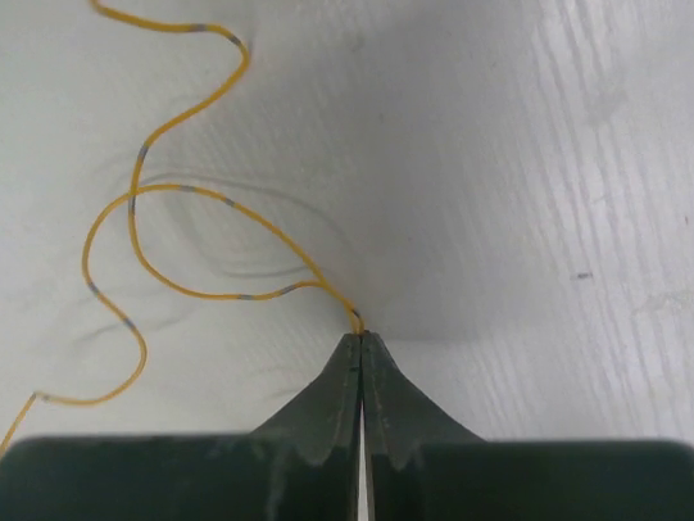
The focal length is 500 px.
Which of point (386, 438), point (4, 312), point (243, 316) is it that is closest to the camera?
point (386, 438)

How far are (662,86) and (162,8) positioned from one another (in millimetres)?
119

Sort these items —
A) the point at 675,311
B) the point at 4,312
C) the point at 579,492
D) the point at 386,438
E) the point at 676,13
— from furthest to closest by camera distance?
the point at 4,312, the point at 675,311, the point at 676,13, the point at 386,438, the point at 579,492

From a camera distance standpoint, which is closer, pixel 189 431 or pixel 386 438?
pixel 386 438

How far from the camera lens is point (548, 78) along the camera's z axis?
0.115 metres

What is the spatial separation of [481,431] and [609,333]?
0.054 m

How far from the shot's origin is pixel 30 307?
18.1cm

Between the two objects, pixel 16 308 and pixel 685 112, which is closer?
pixel 685 112

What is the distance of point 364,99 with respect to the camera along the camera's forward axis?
0.125m

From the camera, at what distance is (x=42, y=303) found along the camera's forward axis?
17.9cm

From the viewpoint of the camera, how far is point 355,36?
12.0cm

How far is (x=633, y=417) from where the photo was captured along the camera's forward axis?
14.9 cm

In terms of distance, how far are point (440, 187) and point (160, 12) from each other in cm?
8.2

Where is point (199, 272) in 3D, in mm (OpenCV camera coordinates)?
(-46, 4, 159)

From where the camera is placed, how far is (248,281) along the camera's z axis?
6.16 inches

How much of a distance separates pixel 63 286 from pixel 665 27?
0.187m

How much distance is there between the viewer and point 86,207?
157 mm

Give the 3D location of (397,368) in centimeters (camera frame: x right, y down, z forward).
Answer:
(1.1, 2.4, 11.0)

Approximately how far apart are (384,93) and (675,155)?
7.1cm

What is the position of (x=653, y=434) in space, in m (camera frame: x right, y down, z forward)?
(0.097, 0.055, 0.150)

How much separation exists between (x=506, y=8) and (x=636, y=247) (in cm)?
6.8

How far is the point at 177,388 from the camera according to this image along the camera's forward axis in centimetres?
18.4
